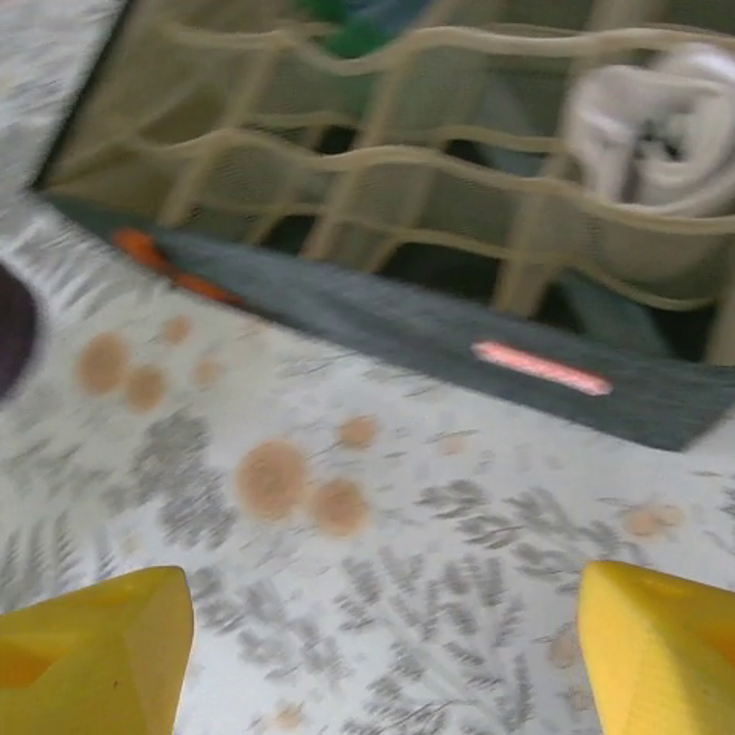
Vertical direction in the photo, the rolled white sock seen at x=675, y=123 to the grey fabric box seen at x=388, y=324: down.
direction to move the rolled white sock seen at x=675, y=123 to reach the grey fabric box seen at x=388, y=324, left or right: left
